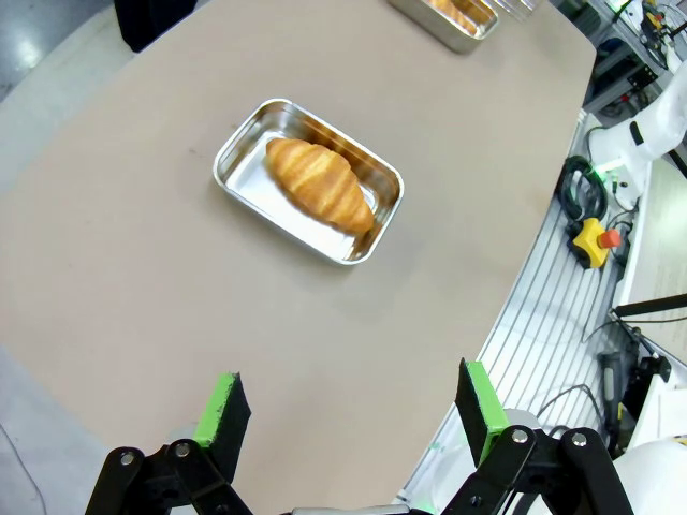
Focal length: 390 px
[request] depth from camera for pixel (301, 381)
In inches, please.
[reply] Along the camera's viewing axis, pixel (301, 381) is 16.0 inches out.
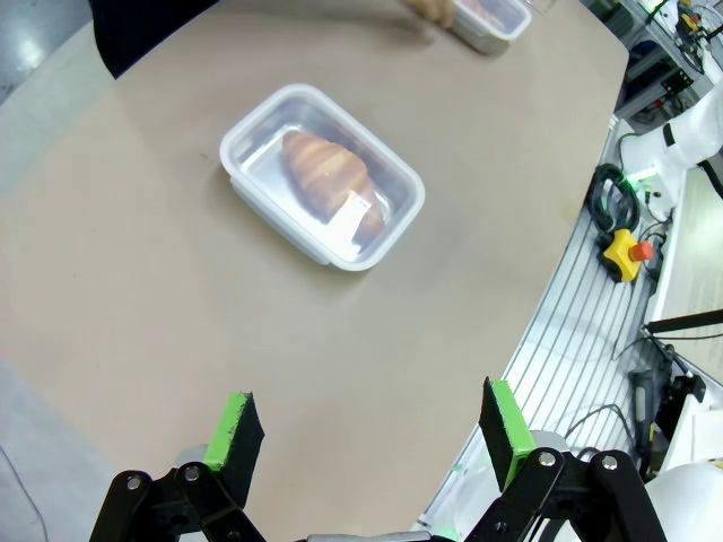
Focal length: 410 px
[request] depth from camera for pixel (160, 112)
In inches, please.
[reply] Along the camera's viewing axis, pixel (160, 112) is 15.8 inches out.
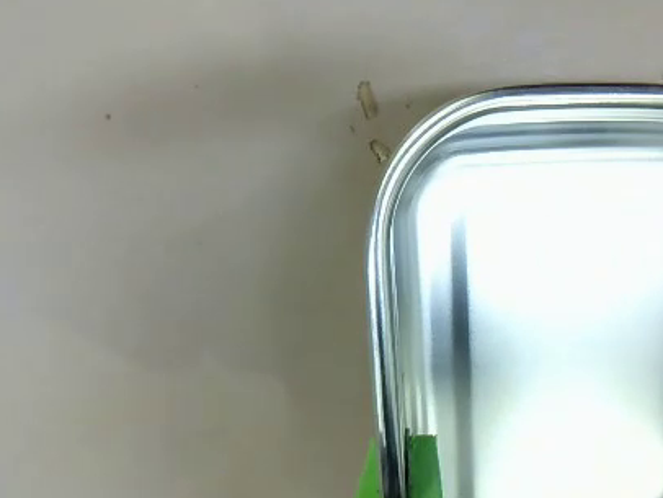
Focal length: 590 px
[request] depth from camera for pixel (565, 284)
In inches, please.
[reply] Along the camera's viewing axis, pixel (565, 284) is 6.1 inches out.
